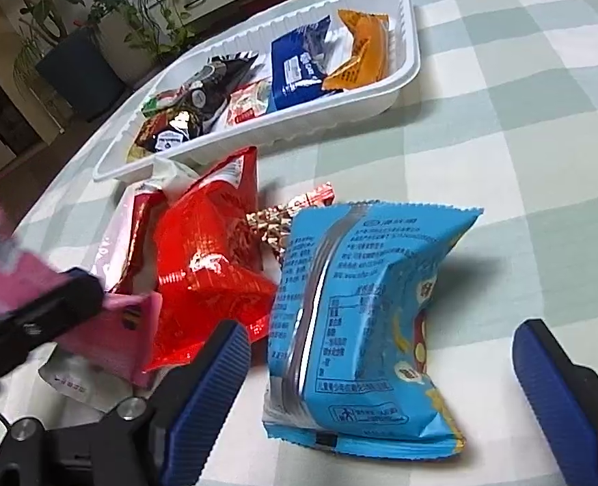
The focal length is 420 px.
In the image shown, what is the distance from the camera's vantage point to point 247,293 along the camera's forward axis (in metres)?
0.17

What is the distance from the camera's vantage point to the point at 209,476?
158mm

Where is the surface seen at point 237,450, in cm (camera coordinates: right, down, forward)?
(-2.9, 8.7, 16.0)

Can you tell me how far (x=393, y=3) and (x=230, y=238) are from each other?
11.20 inches

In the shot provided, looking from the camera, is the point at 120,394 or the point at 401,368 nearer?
the point at 401,368

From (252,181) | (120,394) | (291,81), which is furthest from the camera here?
(291,81)

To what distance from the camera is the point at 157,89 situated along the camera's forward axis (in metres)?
0.41

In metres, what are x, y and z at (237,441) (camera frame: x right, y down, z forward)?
(-0.029, 0.084, 0.163)

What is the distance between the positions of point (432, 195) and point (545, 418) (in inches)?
5.09

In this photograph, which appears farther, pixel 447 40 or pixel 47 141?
pixel 47 141

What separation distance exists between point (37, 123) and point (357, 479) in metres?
3.36

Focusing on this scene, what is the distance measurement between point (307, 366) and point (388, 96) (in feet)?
0.56

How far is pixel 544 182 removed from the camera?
0.540 feet

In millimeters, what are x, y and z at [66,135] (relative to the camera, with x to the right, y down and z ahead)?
(-1696, -713, 2596)

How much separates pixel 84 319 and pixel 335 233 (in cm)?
11.3

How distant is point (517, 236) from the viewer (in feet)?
0.52

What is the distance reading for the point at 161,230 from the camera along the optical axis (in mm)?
199

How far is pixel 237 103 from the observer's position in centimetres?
31.5

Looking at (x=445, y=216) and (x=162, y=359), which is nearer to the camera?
(x=445, y=216)

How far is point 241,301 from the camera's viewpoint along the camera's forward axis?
170 millimetres

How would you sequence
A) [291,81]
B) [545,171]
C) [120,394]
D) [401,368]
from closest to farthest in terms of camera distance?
[401,368] < [545,171] < [120,394] < [291,81]

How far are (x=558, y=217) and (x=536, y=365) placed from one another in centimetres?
9.0

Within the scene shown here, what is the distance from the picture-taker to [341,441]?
133 mm
